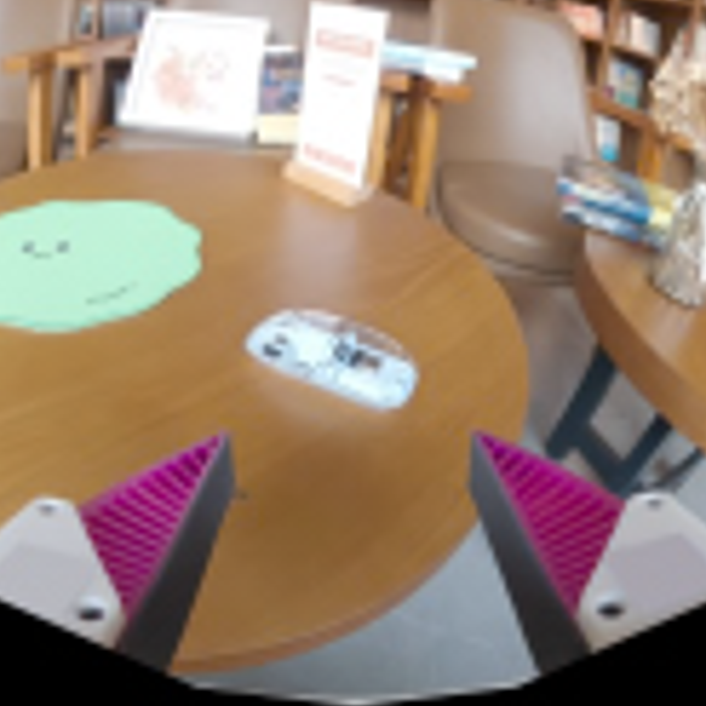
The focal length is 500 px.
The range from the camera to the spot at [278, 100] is 96.5 centimetres.
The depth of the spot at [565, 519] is 10.6 centimetres.
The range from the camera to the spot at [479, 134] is 109.8 centimetres.
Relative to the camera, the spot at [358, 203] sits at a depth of 55.4 centimetres.
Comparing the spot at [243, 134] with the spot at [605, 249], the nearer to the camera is the spot at [605, 249].
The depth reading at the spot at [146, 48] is 90.3 centimetres.
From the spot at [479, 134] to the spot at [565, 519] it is 116.5 centimetres.
